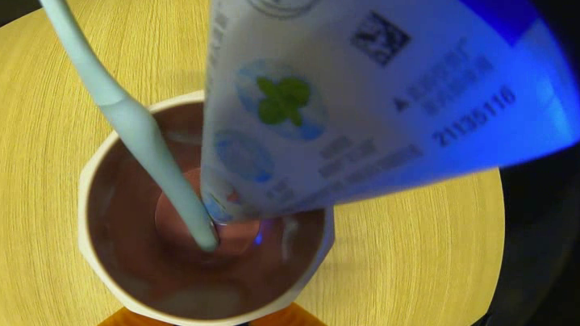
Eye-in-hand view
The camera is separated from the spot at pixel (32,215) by 16 centimetres.
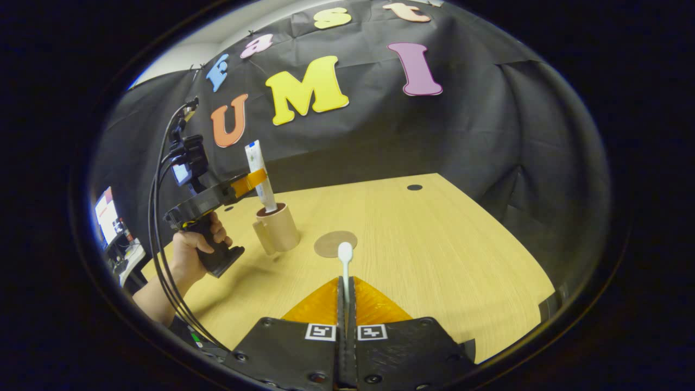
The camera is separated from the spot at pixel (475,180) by 59 centimetres.
